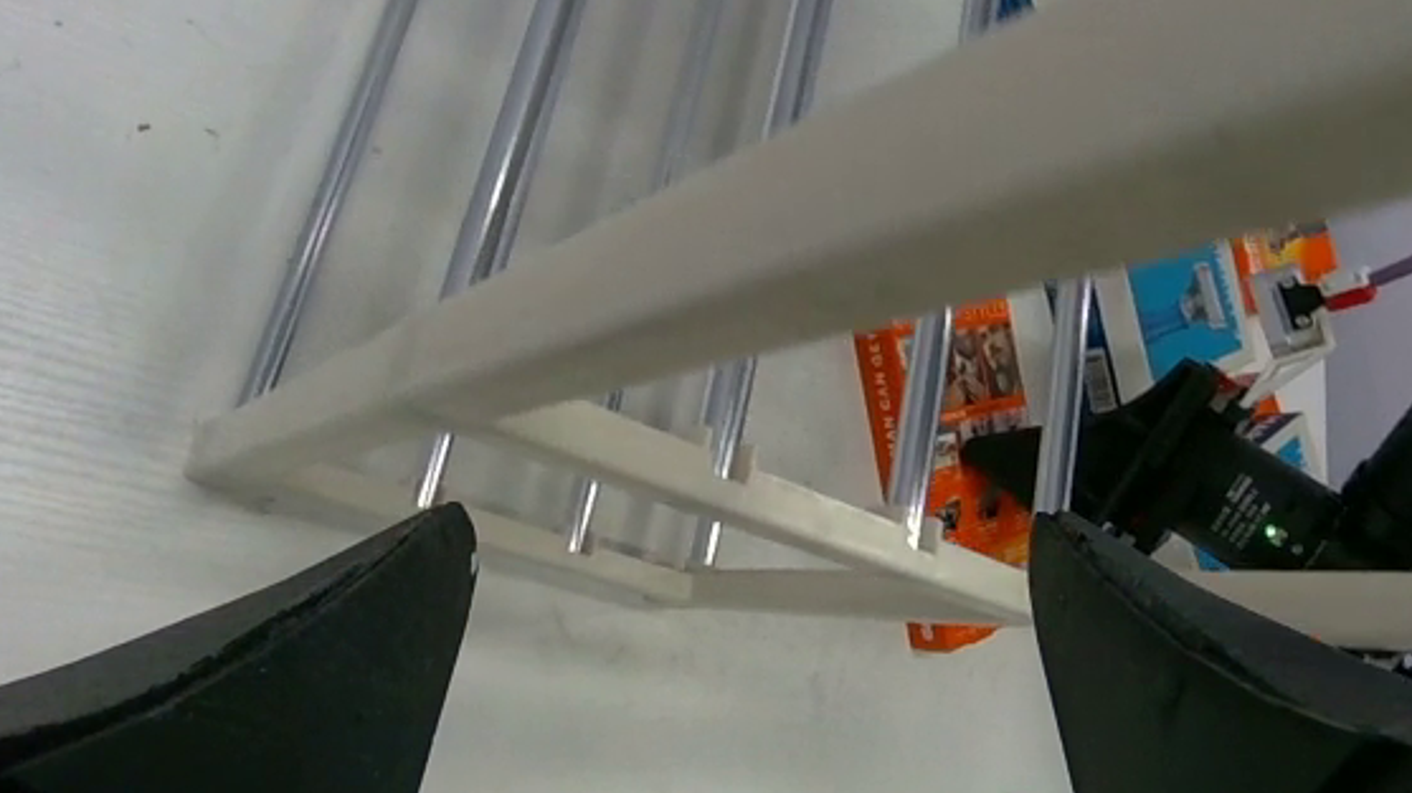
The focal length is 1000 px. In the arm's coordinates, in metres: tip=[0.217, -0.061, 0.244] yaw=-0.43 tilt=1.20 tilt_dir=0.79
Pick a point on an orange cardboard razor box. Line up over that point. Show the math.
Orange cardboard razor box: at (982, 388)
Spot straight below the gripper: (314, 558)
Gap right in the image ~ 0.323 m
Gap up in the image ~ 0.099 m
Image right, in the arm's axes = (cos(yaw), sin(yaw)) = (cos(-0.43), sin(-0.43)) = (0.909, -0.417)
Image up, in the arm's axes = (-sin(yaw), cos(yaw)) = (0.417, 0.909)
Move = gap right * image right + gap up * image up = 0.323 * (0.909, -0.417) + 0.099 * (0.417, 0.909) = (0.335, -0.045) m
Goal = tip + move = (0.217, -0.061) + (0.335, -0.045) = (0.552, -0.106) m
Length of the move = sqrt(0.335**2 + (-0.045)**2) = 0.338 m
Lined up before moving (within 0.02 m)? 0.338 >= 0.02, so no
